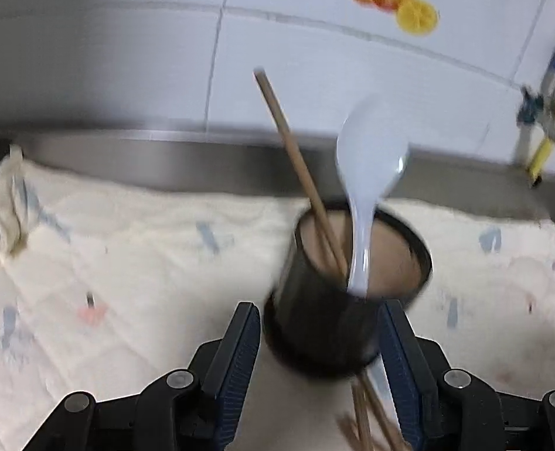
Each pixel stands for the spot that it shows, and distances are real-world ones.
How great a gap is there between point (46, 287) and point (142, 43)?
0.756ft

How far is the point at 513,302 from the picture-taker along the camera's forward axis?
0.372 m

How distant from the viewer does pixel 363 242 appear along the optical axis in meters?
0.271

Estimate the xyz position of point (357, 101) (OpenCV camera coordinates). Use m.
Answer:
(0.077, -0.123, 0.337)

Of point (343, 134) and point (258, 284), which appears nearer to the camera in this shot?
point (343, 134)

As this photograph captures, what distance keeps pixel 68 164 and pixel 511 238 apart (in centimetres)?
55.2

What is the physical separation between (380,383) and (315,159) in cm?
21.5

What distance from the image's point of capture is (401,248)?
0.277m

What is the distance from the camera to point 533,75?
33.3cm

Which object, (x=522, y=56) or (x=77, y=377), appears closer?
(x=77, y=377)

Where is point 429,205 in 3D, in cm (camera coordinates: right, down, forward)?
(18.3, -2.3, 41.0)

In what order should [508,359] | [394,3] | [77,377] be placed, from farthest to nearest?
[508,359] → [394,3] → [77,377]

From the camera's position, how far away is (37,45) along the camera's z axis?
0.777 ft

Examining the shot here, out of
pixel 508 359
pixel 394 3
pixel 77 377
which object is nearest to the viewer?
pixel 77 377

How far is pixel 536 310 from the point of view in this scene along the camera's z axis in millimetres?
368

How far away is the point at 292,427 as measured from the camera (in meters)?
0.241

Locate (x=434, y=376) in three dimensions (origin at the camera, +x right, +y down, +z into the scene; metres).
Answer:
(0.039, 0.039, 0.080)

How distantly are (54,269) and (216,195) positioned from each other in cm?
17.9

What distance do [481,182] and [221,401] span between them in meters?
0.439

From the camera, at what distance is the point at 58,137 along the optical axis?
27.5 centimetres

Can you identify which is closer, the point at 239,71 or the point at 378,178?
the point at 378,178

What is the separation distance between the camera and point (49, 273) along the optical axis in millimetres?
292

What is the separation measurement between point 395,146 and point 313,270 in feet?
0.420
